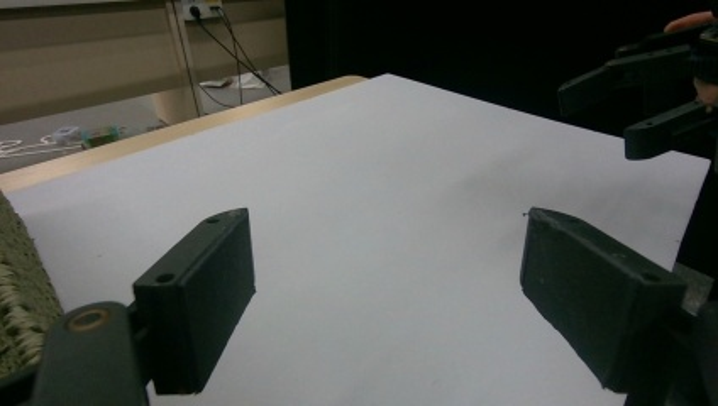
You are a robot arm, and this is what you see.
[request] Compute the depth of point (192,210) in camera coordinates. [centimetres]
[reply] 34.6
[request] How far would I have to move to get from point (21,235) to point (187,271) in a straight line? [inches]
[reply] 11.0
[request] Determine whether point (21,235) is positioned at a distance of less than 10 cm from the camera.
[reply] nope
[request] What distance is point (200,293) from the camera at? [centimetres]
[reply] 7.1
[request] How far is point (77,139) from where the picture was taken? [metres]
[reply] 1.806
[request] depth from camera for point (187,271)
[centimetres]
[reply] 6.8
